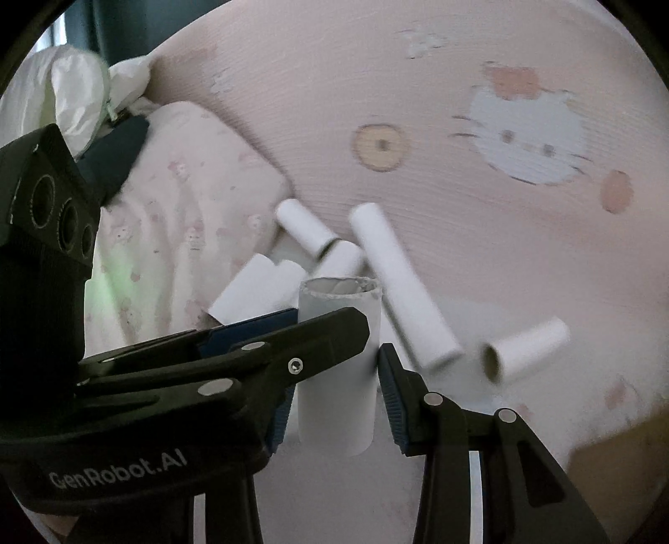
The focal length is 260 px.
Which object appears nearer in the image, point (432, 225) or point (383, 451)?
point (383, 451)

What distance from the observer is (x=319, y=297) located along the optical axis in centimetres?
10.1

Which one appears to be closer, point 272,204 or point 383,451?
point 383,451

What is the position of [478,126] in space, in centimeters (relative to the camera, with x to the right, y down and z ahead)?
(16.4, -17.9, 22.1)

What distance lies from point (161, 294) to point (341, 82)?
329mm

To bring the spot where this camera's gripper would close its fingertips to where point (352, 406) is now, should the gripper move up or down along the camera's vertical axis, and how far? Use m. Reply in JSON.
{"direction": "down", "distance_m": 0.020}

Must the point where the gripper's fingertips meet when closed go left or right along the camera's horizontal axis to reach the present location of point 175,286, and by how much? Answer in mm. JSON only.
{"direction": "left", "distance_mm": 186}

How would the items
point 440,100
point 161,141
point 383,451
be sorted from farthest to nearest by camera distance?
point 161,141 > point 440,100 > point 383,451

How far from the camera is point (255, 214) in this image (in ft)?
1.04

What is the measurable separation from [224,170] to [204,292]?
6.44 inches

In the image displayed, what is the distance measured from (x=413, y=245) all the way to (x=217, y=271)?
9.48 inches

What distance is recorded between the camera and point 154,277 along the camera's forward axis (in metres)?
0.25

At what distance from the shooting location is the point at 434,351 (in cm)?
20.9

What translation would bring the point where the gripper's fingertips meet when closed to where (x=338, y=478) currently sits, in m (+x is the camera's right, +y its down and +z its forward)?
(0.002, 0.133, 0.046)

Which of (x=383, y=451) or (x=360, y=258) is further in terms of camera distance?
(x=360, y=258)

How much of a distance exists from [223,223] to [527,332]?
1.187ft

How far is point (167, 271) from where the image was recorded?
25.6 cm

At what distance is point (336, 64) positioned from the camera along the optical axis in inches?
9.03

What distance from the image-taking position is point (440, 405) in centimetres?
6.5

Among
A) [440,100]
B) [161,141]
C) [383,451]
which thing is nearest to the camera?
[383,451]

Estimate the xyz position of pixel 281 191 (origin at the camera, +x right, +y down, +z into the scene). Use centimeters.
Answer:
(-7.5, -12.7, 33.8)

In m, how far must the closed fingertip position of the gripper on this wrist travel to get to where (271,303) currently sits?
0.15

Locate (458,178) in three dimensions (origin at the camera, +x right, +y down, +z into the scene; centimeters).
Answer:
(14.6, -12.3, 26.3)

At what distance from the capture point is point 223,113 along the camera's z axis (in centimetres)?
32.1

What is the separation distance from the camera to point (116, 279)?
22.1 cm

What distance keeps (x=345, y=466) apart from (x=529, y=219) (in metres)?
0.34

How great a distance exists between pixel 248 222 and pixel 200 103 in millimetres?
262
